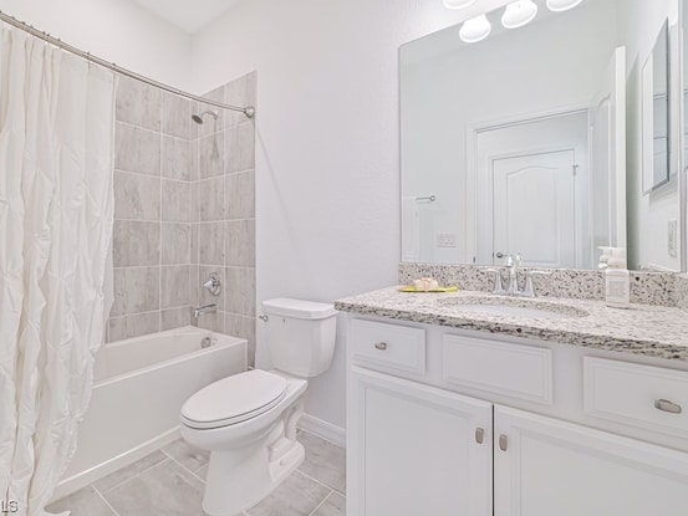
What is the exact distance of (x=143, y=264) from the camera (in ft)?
7.32

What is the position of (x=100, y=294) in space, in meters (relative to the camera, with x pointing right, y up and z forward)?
(-1.06, -0.16, 1.37)

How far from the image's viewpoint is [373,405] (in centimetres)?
105

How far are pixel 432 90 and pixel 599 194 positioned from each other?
788mm

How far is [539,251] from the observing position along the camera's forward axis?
1.28 m

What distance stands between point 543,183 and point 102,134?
1.84 meters

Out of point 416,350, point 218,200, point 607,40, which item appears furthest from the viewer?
point 218,200

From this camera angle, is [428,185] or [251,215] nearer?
[428,185]

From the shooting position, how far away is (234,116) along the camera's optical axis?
222cm

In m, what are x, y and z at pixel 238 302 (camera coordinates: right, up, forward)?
(-0.74, -0.31, 2.23)

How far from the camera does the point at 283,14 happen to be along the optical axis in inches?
77.1

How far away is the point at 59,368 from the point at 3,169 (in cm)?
76

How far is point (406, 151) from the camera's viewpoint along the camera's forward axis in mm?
1543

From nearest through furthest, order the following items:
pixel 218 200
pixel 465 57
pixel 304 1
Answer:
pixel 465 57 < pixel 304 1 < pixel 218 200

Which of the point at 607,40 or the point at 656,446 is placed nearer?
the point at 656,446

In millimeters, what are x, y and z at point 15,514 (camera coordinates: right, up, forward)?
(-1191, -928, 1137)

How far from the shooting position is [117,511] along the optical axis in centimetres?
129

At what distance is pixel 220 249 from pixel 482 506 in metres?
2.05

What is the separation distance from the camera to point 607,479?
732mm

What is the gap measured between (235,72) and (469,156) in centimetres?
174

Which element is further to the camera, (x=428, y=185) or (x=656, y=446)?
(x=428, y=185)

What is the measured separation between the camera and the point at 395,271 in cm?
158

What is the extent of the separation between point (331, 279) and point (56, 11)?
7.40 ft
